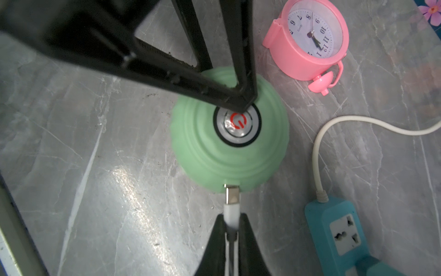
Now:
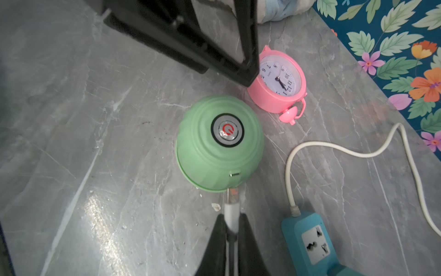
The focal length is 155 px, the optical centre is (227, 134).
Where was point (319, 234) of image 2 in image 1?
[350, 223]
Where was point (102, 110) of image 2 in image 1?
[100, 80]
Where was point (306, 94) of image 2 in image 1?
[346, 54]
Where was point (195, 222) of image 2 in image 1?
[210, 205]
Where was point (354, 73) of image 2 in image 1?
[410, 24]
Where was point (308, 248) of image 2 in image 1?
[336, 238]
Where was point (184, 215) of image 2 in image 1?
[198, 198]
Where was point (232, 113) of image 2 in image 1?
moved
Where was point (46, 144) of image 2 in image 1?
[46, 121]
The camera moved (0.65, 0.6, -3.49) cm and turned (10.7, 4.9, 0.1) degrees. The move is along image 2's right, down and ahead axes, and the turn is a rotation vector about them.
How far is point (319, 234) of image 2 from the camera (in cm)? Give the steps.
In image 1: (350, 223)
Lens distortion: small, but non-square pixels can throw off triangulation
Estimated depth ~ 20.7 cm
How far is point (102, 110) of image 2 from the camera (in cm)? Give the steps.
In image 1: (100, 80)
Lens distortion: small
Without the rotation = (100, 80) rotated by (-10.7, -4.9, -0.1) degrees = (83, 108)
Shift in x = 83 - 102 = -19 px
Pixels from centre = 83 - 227 = -144 px
Depth = (focal length * move right - pixels from centre * move ahead) / shift = (155 * 0.65 - (-144) * (-3.49)) / (-19) = (100.75 - 502.56) / (-19) = -401.81 / (-19) = 21.1 cm
